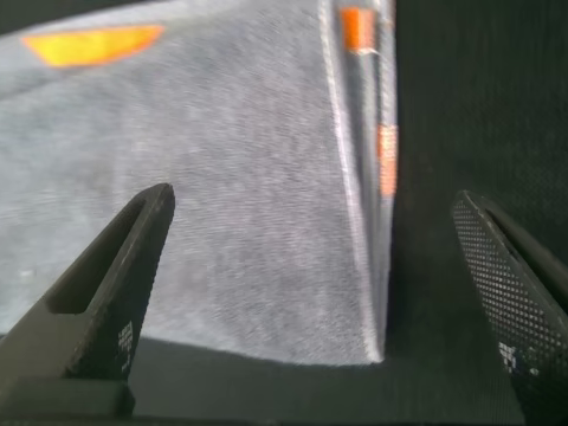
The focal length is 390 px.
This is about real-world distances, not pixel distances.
Pixel (20,395) and pixel (550,189): distance? Answer: 190 mm
Which one's further back, pixel (20,395) or pixel (15,308)? Answer: pixel (15,308)
Is the distance from the camera to pixel (159,123) smaller than the distance from the camera to pixel (547,337)? Reply YES or NO. Answer: NO
What's the distance from my viewpoint to pixel (239,336)? Answer: 210 mm
